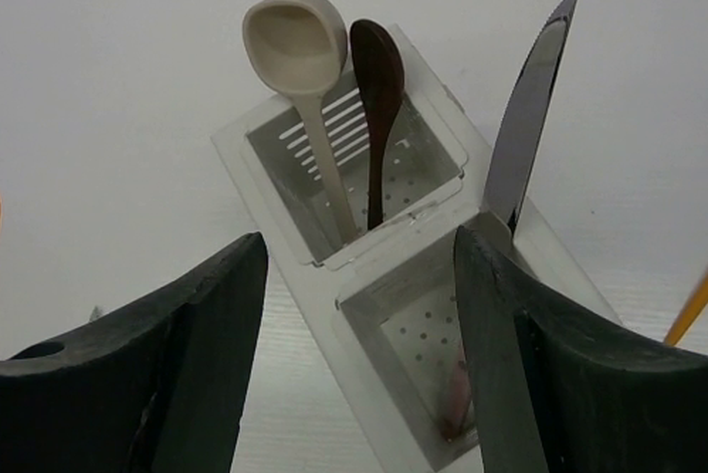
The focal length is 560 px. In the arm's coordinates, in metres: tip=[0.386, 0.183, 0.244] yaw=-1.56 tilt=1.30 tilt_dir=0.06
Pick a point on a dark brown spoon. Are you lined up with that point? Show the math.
Dark brown spoon: at (373, 50)
Going straight down, the gripper lands at: (435, 338)
Offset right in the image ≈ -0.007 m
Offset up in the image ≈ 0.104 m
Image right, in the arm's axes = (cos(yaw), sin(yaw)) = (cos(-1.56), sin(-1.56)) = (0.011, -1.000)
Image up, in the arm's axes = (-sin(yaw), cos(yaw)) = (1.000, 0.011)
Move = offset right · image right + offset up · image up = -0.007 · (0.011, -1.000) + 0.104 · (1.000, 0.011) = (0.104, 0.008) m
Target = tip + move = (0.386, 0.183) + (0.104, 0.008) = (0.490, 0.191) m
Distance to move = √(0.104² + 0.008²) = 0.104 m
Lined up (within 0.02 m)? 0.104 ≥ 0.02, so no
